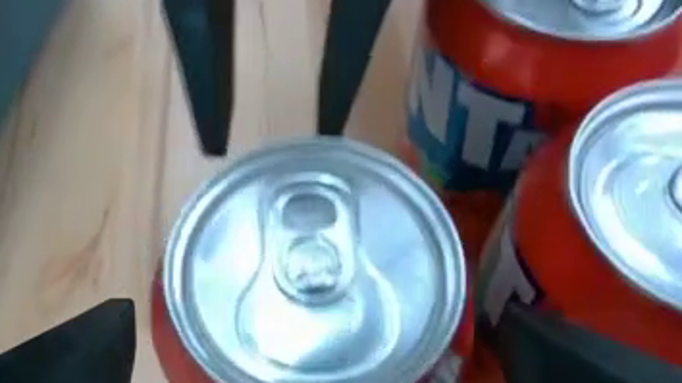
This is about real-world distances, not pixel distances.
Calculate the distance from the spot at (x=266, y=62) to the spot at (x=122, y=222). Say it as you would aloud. one hundred six millimetres
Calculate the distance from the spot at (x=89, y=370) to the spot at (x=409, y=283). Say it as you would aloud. fifty-three millimetres
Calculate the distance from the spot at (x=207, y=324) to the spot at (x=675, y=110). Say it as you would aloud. one hundred two millimetres
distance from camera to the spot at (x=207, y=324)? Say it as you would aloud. one hundred millimetres
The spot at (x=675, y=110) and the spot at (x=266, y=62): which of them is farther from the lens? the spot at (x=266, y=62)
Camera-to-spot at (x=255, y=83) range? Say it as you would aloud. two hundred ninety-seven millimetres
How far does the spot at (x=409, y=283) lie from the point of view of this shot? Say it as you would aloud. one hundred seven millimetres
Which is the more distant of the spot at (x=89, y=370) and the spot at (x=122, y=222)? the spot at (x=122, y=222)
